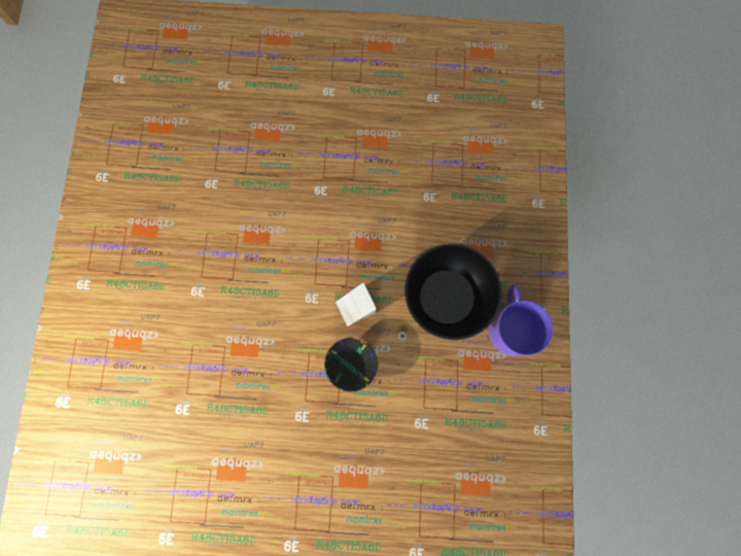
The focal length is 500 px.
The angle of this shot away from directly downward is 11°.
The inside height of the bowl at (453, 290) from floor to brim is 61 mm.
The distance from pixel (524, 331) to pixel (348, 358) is 307 mm.
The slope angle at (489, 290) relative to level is 64°.
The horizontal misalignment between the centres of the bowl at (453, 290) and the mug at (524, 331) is 128 mm.
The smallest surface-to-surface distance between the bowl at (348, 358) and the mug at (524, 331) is 198 mm.
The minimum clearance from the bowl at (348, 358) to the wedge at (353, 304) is 35 mm.
